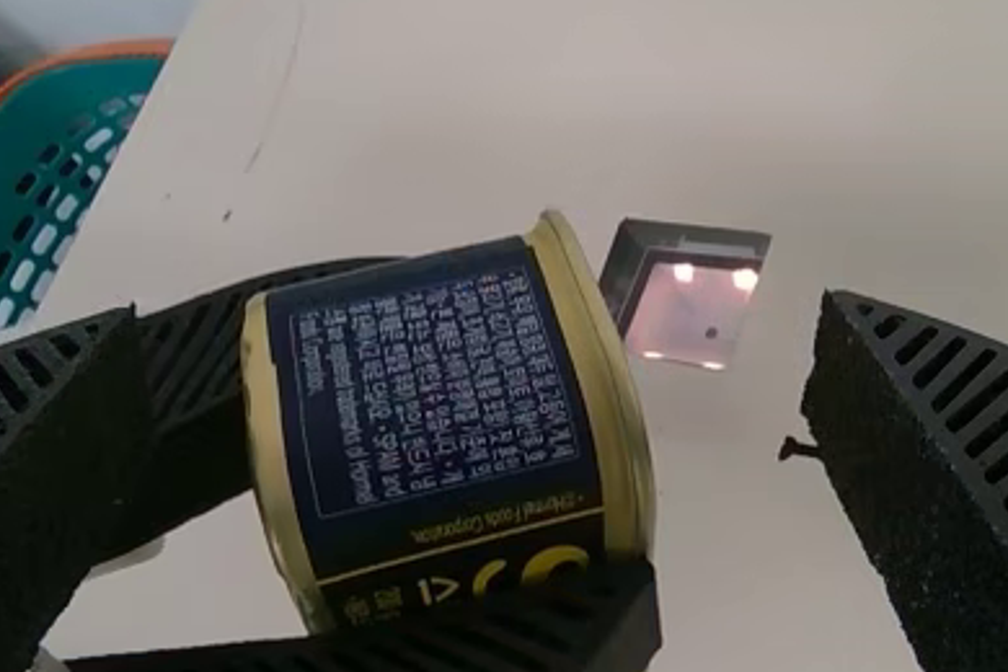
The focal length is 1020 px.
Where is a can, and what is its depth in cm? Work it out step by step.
Pixel: (451, 443)
Edge pixels: (255, 470), (628, 375)
Size in the image = √((628 − 255)² + (470 − 375)²) = 385 px
Real size ≈ 4.9 cm
Distance from the camera = focal length × real size ÷ size in the image = 1020 × 4.9 ÷ 385 = 13.0 cm
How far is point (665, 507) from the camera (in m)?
0.329
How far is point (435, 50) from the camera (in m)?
0.481
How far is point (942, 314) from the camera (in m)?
0.307
